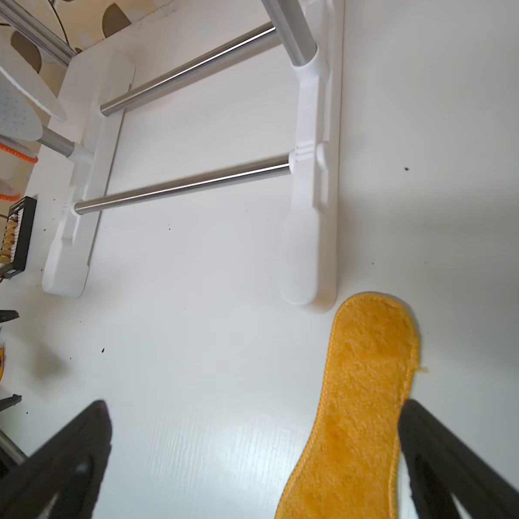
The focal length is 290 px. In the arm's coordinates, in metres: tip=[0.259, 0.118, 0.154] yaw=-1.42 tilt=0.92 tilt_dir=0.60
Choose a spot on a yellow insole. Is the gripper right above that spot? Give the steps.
Yellow insole: at (343, 478)
Where the gripper would land: (348, 389)
Offset right in the image ≈ -0.009 m
Offset up in the image ≈ -0.052 m
Image right, in the arm's axes = (cos(yaw), sin(yaw)) = (cos(-1.42), sin(-1.42)) = (0.150, -0.989)
Image up, in the arm's axes = (-sin(yaw), cos(yaw)) = (0.989, 0.150)
Move = offset right * image right + offset up * image up = -0.009 * (0.150, -0.989) + (-0.052) * (0.989, 0.150) = (-0.053, 0.001) m
Target = tip + move = (0.259, 0.118) + (-0.053, 0.001) = (0.206, 0.119) m
Distance to move = sqrt((-0.053)^2 + 0.001^2) = 0.053 m
Lined up (within 0.02 m)? 0.053 >= 0.02, so no
